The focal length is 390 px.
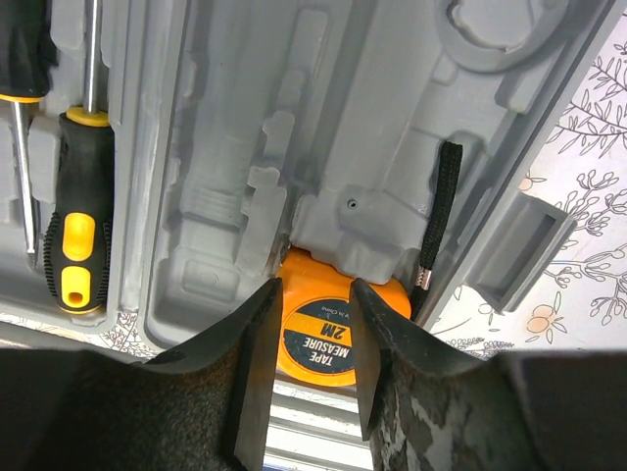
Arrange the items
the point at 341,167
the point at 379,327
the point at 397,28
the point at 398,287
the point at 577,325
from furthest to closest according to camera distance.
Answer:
the point at 577,325 → the point at 398,287 → the point at 341,167 → the point at 397,28 → the point at 379,327

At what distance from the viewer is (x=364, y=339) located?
0.115 m

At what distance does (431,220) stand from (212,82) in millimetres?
96

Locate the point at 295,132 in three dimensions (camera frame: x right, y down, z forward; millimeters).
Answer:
(-8, -38, 136)

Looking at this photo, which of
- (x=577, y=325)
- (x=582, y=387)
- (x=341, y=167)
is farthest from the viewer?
(x=577, y=325)

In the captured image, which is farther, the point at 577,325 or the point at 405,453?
the point at 577,325

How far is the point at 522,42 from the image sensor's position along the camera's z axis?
121 mm

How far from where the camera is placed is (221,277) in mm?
176

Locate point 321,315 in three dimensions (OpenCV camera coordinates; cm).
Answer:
(0.2, 3.1, 15.6)

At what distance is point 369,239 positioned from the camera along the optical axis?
15.3 cm

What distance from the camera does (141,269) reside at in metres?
0.156

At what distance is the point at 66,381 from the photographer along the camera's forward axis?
0.033 meters

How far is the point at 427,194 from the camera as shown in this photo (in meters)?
0.148

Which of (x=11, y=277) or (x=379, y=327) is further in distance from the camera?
(x=11, y=277)

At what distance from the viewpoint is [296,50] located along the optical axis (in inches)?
5.06

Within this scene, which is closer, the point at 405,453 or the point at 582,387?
the point at 582,387

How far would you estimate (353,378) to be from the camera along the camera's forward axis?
17.3 centimetres

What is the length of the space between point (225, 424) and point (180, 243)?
11.0cm

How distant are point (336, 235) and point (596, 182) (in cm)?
10.8

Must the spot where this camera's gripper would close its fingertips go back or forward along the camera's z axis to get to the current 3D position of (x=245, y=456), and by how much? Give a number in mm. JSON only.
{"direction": "back", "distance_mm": 64}

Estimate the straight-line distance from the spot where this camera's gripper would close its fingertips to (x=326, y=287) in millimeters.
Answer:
5

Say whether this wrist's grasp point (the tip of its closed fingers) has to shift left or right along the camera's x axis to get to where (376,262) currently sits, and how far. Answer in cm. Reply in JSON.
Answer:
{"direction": "right", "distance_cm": 2.4}

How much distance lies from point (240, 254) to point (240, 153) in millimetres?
40

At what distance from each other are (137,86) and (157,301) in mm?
93

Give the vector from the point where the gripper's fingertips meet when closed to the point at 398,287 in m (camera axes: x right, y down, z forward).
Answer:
(0.035, 0.001, 0.012)

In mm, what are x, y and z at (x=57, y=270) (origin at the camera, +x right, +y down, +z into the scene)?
(-101, 12, 148)
